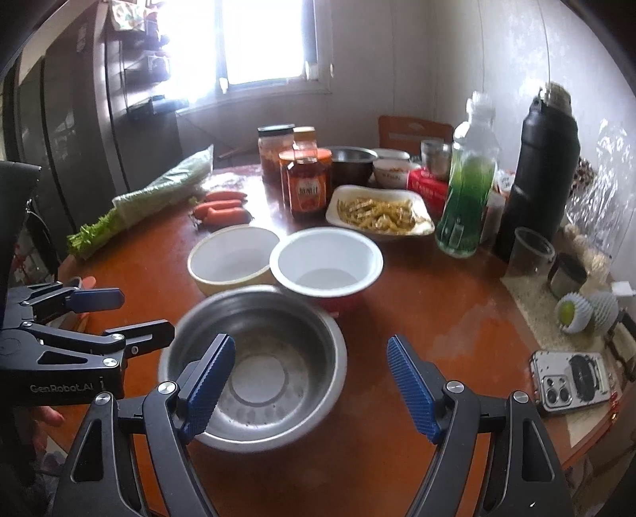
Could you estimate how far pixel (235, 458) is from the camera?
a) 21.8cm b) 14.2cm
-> b)
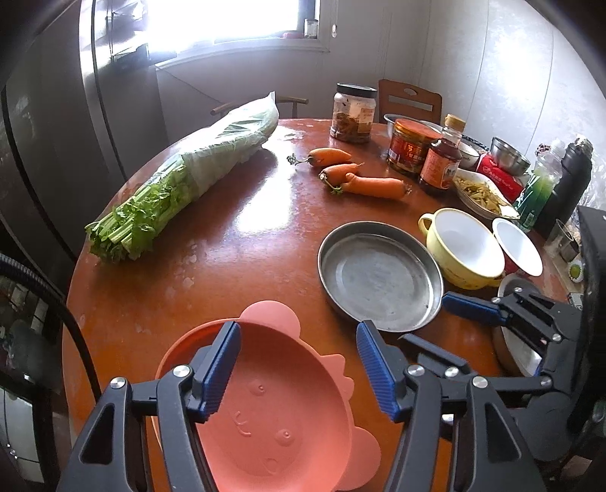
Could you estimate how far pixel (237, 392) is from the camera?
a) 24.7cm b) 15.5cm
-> b)
